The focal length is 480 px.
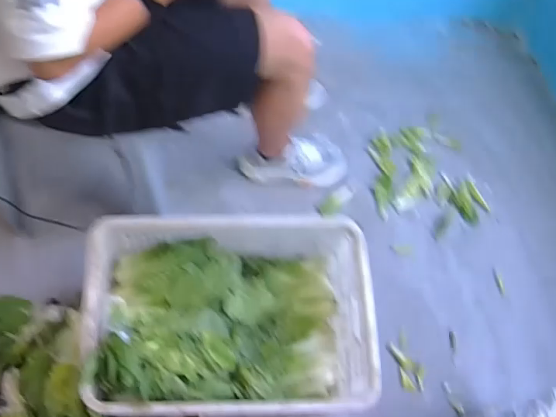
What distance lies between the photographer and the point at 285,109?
97.4cm

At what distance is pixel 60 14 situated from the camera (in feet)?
1.673

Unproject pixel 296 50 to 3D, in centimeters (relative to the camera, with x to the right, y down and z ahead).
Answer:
(4.5, -27.5, 81.6)

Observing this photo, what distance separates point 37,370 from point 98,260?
247 mm

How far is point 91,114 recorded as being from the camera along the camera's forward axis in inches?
29.85

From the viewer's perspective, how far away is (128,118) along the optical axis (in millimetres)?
803

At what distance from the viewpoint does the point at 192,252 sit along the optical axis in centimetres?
92.0

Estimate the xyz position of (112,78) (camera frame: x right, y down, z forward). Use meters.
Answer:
(-0.257, -0.218, 0.731)

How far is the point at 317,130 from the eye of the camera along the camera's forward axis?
1.373 meters

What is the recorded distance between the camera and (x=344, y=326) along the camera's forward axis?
3.297 ft

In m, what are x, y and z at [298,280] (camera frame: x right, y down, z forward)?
(0.045, 0.148, 1.000)

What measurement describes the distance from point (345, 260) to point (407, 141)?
671 millimetres

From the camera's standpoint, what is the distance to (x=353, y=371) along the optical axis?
92.2 cm

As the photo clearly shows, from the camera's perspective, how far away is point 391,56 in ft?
5.852
